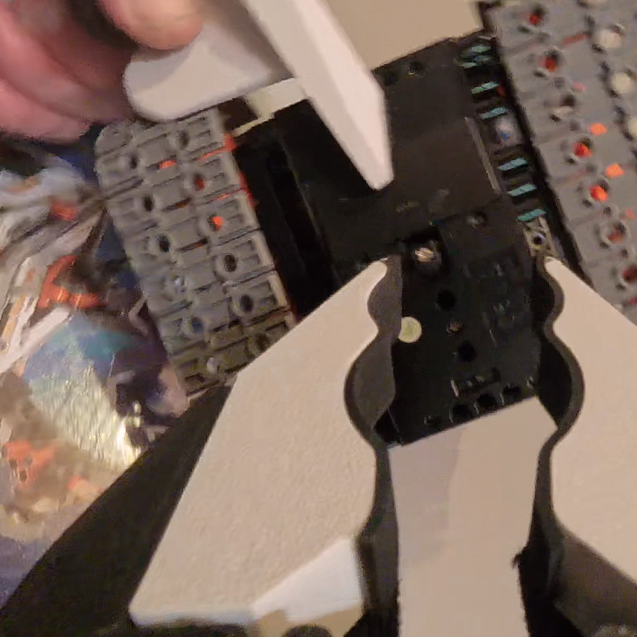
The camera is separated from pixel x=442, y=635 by 28.5 centimeters.
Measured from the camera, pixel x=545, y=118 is 14.8 centimeters away.
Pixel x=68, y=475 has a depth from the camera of 22.4 centimeters.
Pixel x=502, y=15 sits 14.9 centimeters from the camera.
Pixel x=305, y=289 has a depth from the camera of 18.3 centimeters.
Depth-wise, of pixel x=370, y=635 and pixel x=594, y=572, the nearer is pixel x=594, y=572.
